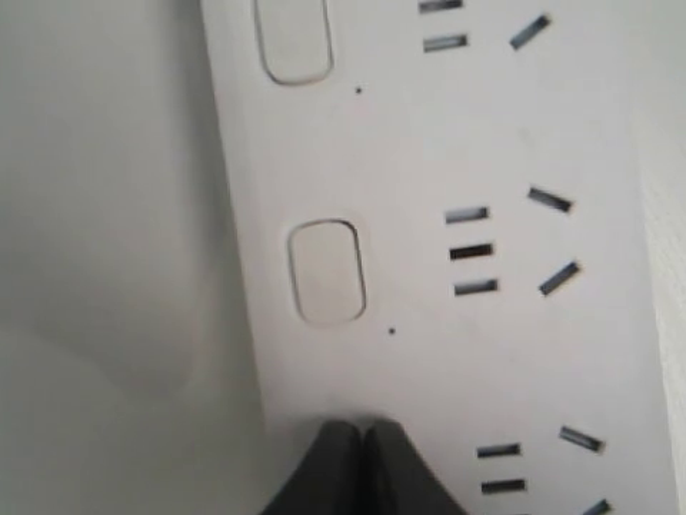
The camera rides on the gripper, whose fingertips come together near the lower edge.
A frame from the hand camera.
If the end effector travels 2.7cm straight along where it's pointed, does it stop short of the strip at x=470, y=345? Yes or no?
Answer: no
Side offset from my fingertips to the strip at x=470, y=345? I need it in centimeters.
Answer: 1.9cm to the right
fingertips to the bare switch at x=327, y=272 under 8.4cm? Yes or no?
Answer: yes
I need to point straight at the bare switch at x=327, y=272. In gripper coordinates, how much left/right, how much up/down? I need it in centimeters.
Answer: 0.6cm to the left, 3.8cm up
